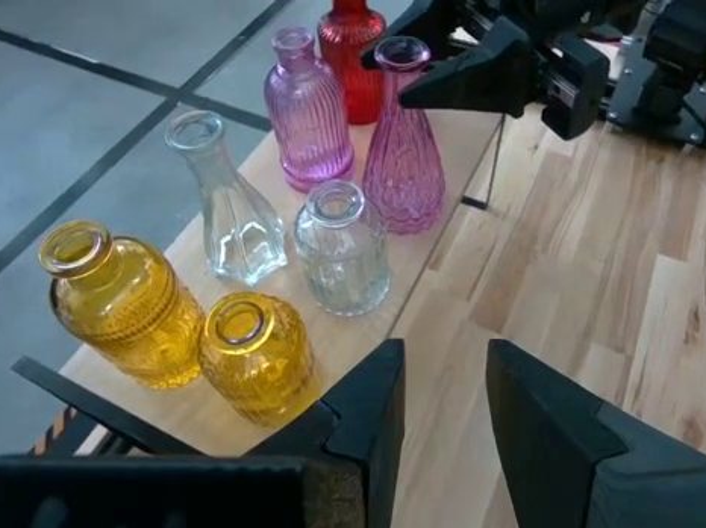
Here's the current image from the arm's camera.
### Still short of the yellow vase at column 123, row 303 after the jaws advance 28 cm straight ahead? Reply YES or NO.
NO

### Does the pink ribbed vase at column 302, row 90 lie left or right of the jaws?
left

### How should the jaws travel relative to themselves to get to the red vase at column 352, row 24? Use centimeters.
left by 5.7 cm, up by 11.4 cm, forward by 35.5 cm

### With 10 cm more along my pointing direction, would I still be short of the pink ribbed vase at column 302, row 90? Reply YES or NO.
YES

